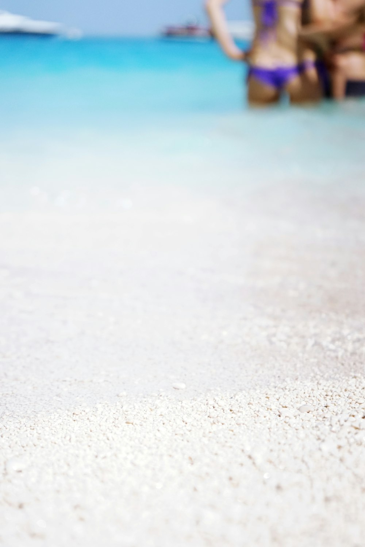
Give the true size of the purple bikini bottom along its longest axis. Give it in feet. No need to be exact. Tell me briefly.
Probably 1 foot.

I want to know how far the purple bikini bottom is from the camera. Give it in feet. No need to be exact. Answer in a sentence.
The purple bikini bottom sits about 12 feet away.

